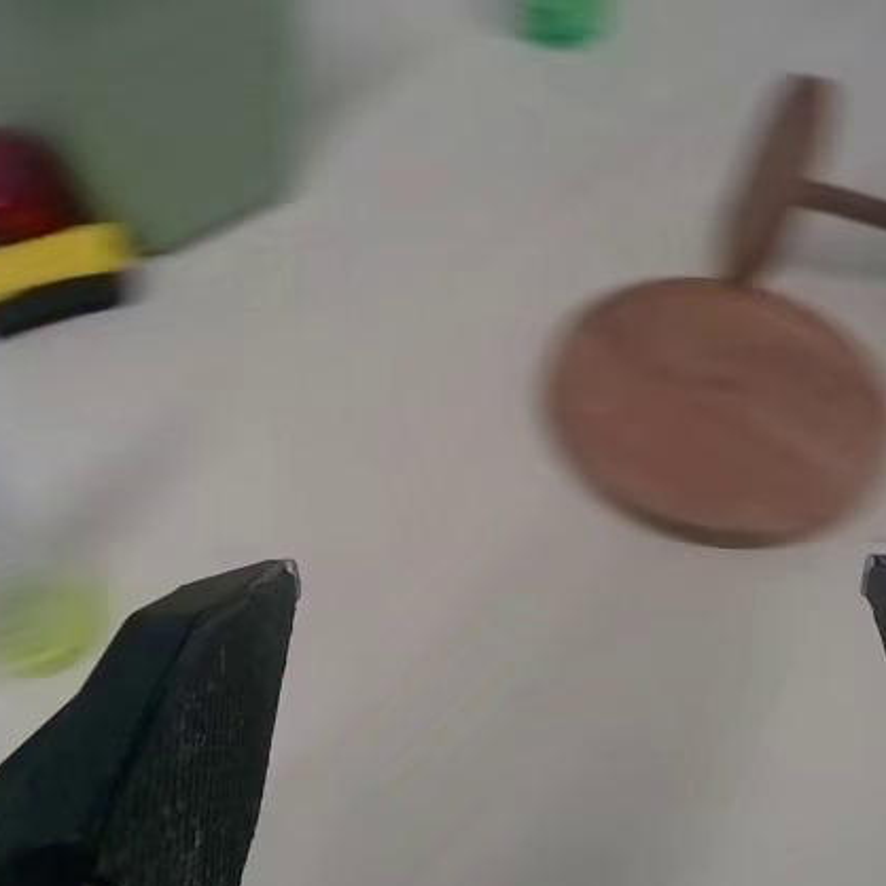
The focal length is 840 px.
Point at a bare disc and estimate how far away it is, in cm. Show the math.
Pixel: (715, 408)
Endpoints: (566, 340), (871, 479)
Size in the image = √((871 - 566)² + (479 - 340)²) = 335 px
Physical size ≈ 12.9 cm
Depth = focal length · physical size / size in the image = 840 · 12.9 / 335 = 32.3 cm
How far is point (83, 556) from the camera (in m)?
0.284
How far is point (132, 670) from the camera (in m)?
0.070
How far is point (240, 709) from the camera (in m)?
0.082
